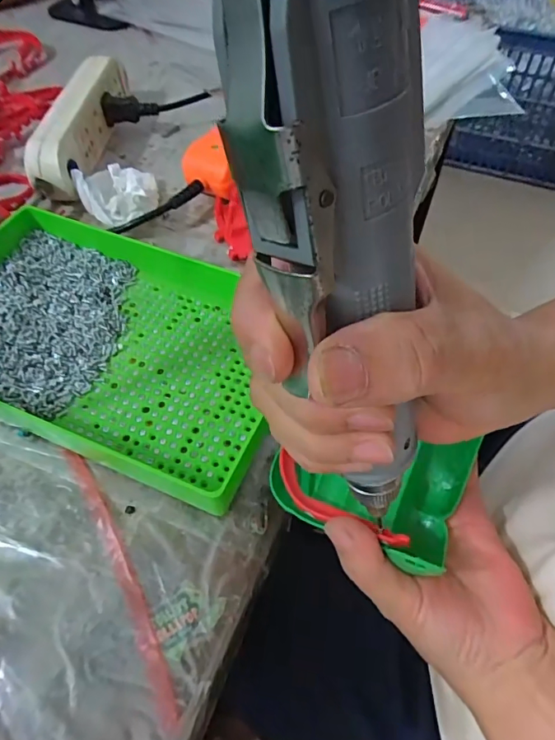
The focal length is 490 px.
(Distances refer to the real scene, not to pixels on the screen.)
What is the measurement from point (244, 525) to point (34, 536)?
0.376 feet

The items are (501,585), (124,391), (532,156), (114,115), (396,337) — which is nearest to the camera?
(396,337)

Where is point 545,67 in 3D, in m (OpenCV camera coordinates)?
(0.726, -0.818, 1.316)

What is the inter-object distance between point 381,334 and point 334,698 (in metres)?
0.287

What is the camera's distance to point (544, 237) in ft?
5.180

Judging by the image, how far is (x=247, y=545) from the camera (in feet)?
0.886

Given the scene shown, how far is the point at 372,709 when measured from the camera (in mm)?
298

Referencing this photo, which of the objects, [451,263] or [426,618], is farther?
[451,263]

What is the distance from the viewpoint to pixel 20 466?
0.950 feet

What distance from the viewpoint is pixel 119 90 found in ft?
1.638

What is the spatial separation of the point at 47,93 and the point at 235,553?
525 millimetres

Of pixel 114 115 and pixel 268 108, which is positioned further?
pixel 114 115

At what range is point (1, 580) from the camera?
0.252 metres

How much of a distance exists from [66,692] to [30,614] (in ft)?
0.137

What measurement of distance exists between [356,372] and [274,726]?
30.6 centimetres

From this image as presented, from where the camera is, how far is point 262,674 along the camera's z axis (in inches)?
12.46

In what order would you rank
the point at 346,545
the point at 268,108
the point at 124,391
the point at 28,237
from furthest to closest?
the point at 28,237, the point at 124,391, the point at 346,545, the point at 268,108

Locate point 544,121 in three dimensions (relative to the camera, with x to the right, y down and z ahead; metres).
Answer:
(0.770, -0.715, 1.399)

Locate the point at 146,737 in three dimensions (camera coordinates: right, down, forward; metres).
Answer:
(-0.060, 0.166, 0.220)

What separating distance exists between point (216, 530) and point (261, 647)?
0.105 metres

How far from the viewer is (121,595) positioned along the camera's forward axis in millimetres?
250

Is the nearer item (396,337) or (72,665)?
(396,337)

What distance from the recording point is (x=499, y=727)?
0.752 feet
